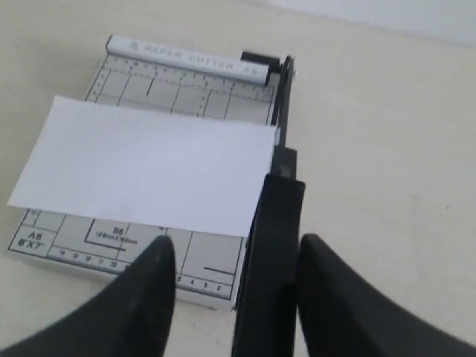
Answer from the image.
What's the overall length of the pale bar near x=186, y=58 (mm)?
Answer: Roughly 173 millimetres at its longest.
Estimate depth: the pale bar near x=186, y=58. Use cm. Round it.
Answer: Maybe 38 centimetres.
